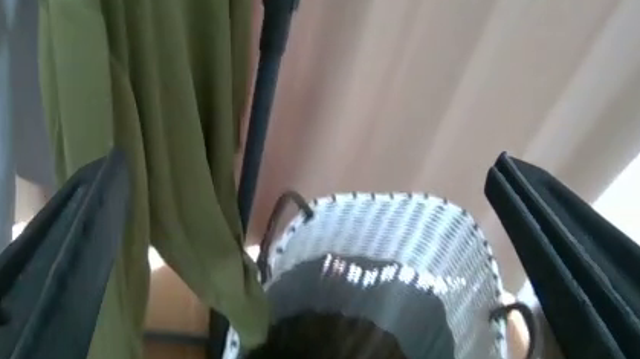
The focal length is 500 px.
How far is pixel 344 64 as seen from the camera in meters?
0.816

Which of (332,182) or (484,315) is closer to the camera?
(484,315)

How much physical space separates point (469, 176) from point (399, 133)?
212mm

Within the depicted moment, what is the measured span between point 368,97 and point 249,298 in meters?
0.461

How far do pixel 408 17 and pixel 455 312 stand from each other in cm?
49.4

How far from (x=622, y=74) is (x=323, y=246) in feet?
1.950

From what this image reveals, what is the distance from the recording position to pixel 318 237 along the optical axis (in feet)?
2.808

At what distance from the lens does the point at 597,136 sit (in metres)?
1.008

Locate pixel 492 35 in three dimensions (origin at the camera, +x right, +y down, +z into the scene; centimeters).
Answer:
(27.3, -22.8, 82.1)

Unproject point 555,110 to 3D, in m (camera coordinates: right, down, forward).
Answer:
(0.429, -0.125, 0.951)

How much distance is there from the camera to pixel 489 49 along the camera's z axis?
840 mm

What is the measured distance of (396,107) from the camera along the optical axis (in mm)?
903

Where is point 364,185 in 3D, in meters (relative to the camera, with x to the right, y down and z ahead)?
(0.090, 0.013, 1.046)

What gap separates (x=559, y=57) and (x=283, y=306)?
2.164 ft

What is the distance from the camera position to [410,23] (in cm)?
77.9

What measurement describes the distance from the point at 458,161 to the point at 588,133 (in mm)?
245

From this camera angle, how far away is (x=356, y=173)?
101.5 cm

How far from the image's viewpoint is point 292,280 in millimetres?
918

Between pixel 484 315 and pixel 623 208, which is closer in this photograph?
pixel 484 315

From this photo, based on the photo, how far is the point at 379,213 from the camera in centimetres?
88.9
